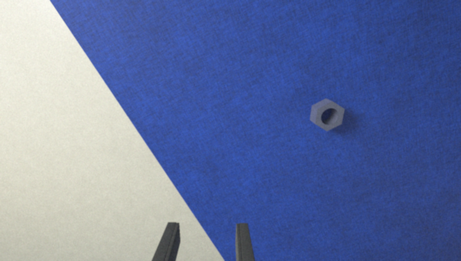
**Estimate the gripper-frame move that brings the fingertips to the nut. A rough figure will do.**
17cm to the right, 4cm up, 17cm forward

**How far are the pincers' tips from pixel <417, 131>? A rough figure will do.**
36cm

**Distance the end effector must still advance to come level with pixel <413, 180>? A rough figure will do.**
18cm

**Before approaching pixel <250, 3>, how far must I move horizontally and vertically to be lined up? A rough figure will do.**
5cm to the right, 18cm up

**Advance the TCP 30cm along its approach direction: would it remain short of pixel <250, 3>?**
nope

